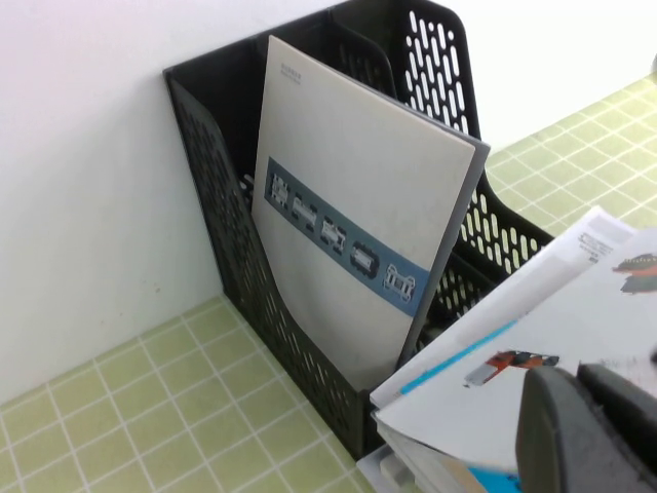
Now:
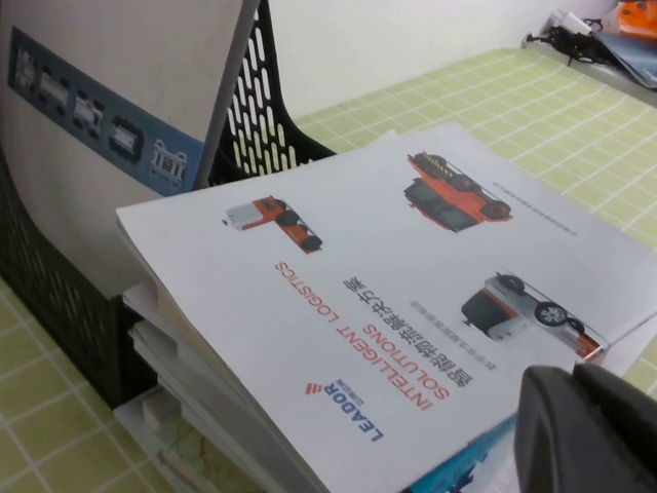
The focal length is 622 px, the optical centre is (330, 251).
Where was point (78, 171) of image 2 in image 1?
[324, 274]
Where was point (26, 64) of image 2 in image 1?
[280, 187]
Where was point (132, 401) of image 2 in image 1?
[370, 456]
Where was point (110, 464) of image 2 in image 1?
out of view
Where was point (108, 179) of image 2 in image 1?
[349, 286]
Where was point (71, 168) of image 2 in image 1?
[318, 272]
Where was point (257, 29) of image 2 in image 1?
[461, 119]
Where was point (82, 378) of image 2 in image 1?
[327, 427]
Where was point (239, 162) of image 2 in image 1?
hidden
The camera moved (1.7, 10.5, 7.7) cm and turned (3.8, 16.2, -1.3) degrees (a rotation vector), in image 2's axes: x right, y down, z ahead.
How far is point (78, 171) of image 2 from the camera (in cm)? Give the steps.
Match in image 1: (324, 274)
Lens distortion: small
Corrected for the turn = (324, 274) rotated by (-3.8, -16.2, 1.3) degrees = (141, 315)
Disparity in y = 315 − 171 = 144 px
Pixels from centre = 315 − 251 = 64 px
Depth = (focal length × move down − pixels from centre × move ahead) ÷ disparity = (622 × 10.5 − 64 × 7.7) ÷ 144 = (6531 − 492.8) ÷ 144 = 6038.2 ÷ 144 = 41.9 cm
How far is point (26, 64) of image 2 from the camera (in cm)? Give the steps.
Match in image 1: (280, 187)
Lens distortion: small
Corrected for the turn = (280, 187) rotated by (-3.8, -16.2, 1.3) degrees = (96, 223)
Disparity in y = 223 − 64 = 159 px
Pixels from centre = 223 − 251 = -28 px
Depth = (focal length × move down − pixels from centre × move ahead) ÷ disparity = (622 × 10.5 − (-28) × 7.7) ÷ 159 = (6531 − (-215.6)) ÷ 159 = 6746.6 ÷ 159 = 42.4 cm
